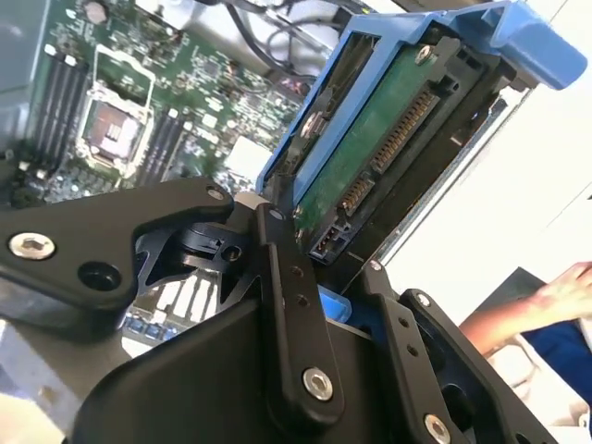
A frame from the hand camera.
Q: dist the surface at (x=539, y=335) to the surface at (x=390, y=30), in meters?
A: 1.083 meters
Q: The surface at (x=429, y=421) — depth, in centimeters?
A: 7.1 centimeters
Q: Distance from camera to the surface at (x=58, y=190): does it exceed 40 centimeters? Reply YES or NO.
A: YES
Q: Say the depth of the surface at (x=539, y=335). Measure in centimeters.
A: 94.4 centimeters
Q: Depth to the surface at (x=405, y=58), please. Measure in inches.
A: 4.4 inches
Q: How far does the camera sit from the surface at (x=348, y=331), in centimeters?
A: 9.5 centimeters
